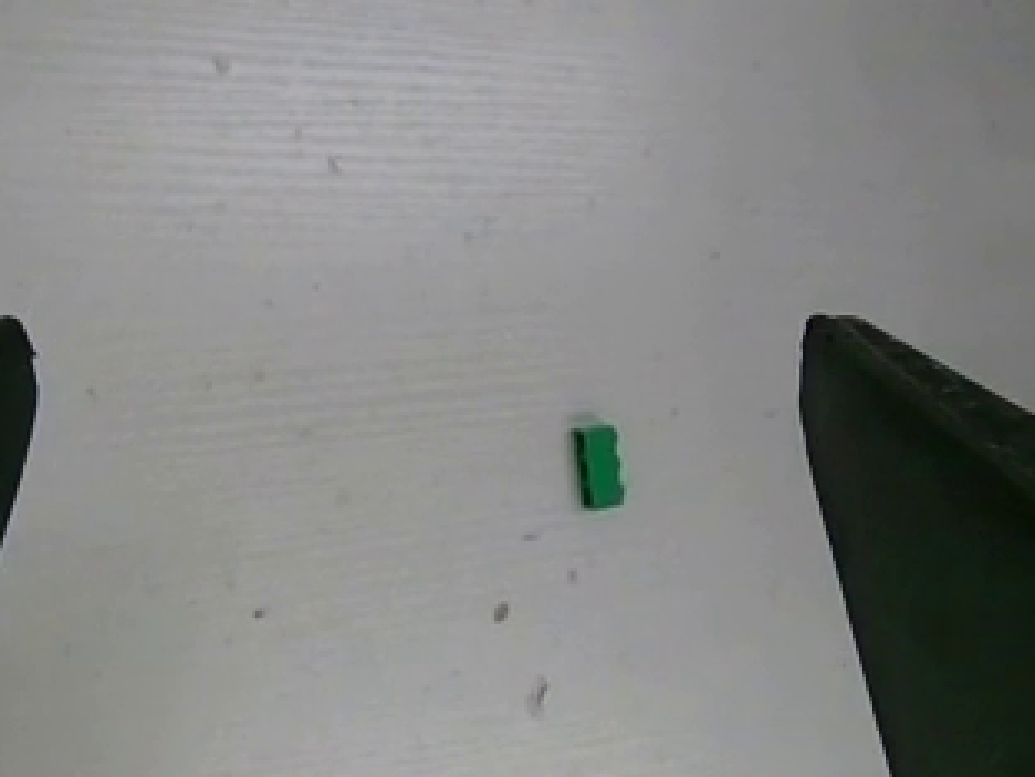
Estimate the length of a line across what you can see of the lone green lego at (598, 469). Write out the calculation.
True size ~ 2.5 cm
Edges: (592, 424), (604, 510)
Apparent size = sqrt((604 - 592)**2 + (510 - 424)**2) = 87 px
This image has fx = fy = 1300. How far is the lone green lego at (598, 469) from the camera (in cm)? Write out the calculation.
Distance from the camera = focal length * true size / apparent size = 1300 * 2.5 / 87 = 37.4 cm
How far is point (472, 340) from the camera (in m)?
0.375
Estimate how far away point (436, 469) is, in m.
0.367
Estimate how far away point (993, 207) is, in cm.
45.1
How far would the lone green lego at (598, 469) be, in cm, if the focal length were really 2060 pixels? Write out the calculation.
Distance from the camera = focal length * true size / apparent size = 2060 * 2.5 / 87 = 59.2 cm
